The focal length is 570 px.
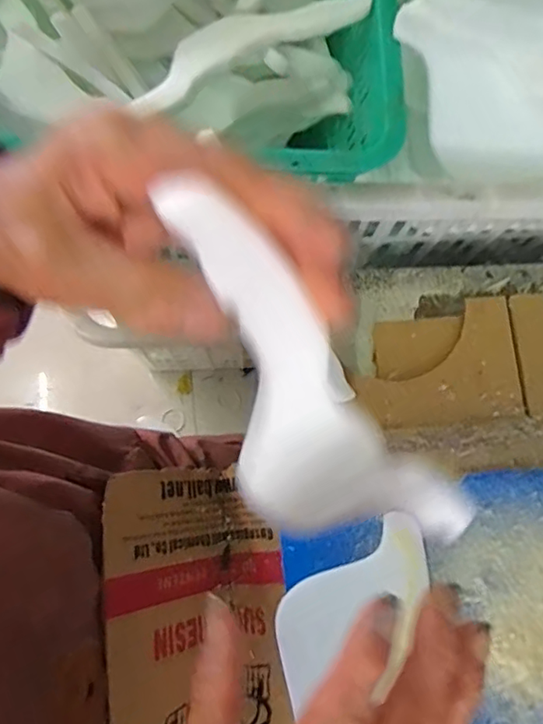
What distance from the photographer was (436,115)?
1.585 feet

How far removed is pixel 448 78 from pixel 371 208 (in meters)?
0.120

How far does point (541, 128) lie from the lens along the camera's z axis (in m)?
0.493

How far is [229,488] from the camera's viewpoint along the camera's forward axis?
0.570 m

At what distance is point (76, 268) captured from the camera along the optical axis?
0.588 ft

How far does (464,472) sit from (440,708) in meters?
0.336

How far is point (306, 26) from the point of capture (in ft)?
1.582

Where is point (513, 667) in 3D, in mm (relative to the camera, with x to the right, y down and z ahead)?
(202, 254, 470)

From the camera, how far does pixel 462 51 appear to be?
1.468 feet

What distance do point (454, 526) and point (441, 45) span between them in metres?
0.372

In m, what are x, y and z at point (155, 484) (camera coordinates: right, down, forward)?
(-0.104, 0.109, 0.504)

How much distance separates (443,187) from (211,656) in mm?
411

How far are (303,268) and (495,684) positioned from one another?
452 mm

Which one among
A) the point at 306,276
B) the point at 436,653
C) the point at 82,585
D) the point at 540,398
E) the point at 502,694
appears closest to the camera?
the point at 306,276

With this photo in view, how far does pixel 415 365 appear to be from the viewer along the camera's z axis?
21.54 inches

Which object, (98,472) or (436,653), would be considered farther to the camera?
(98,472)

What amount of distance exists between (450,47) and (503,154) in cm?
10.7

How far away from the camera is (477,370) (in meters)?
0.547

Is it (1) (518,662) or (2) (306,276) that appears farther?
(1) (518,662)

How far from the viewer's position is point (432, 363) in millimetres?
549

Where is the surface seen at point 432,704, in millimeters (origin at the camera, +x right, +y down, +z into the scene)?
(57, 122, 201)

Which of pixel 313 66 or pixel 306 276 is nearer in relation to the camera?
pixel 306 276

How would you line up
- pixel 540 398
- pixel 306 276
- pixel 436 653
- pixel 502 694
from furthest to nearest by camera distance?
pixel 540 398 > pixel 502 694 > pixel 436 653 > pixel 306 276
